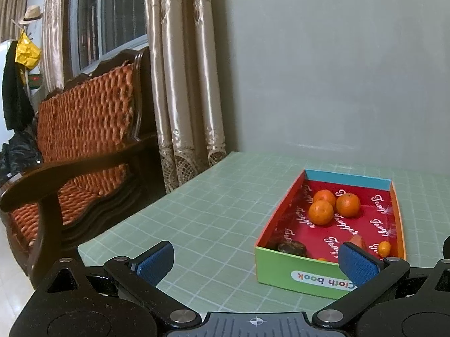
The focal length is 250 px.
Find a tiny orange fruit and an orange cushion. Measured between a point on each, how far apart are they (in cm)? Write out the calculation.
Tiny orange fruit: at (321, 211), depth ≈ 37.4 cm
Orange cushion: at (74, 199), depth ≈ 85.9 cm
Gap in the image plane ≈ 86.6 cm
Depth gap = 85.9 − 37.4 = 48.5 cm
Distance = √(gap in the image plane² + depth gap²) = √(86.6² + 48.5²) = 99.3 cm
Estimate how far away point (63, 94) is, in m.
1.09
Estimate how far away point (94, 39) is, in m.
1.27
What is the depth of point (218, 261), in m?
0.33
